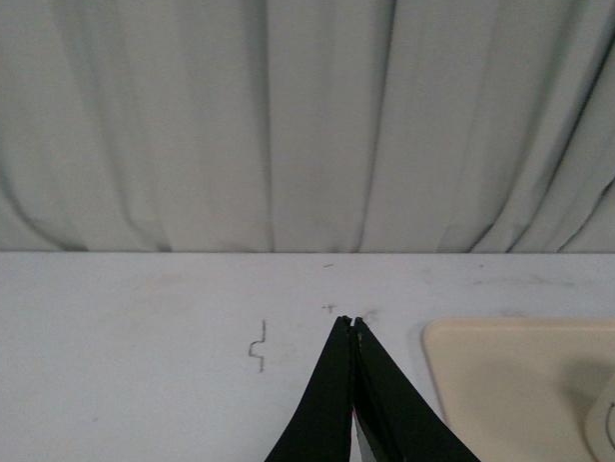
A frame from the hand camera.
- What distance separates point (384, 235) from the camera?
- It's about 20.7 in away.
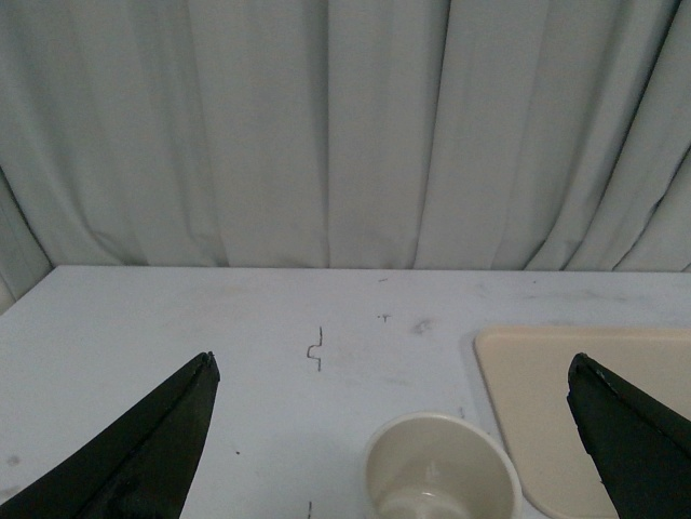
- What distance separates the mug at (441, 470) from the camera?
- It's about 12.4 in away.
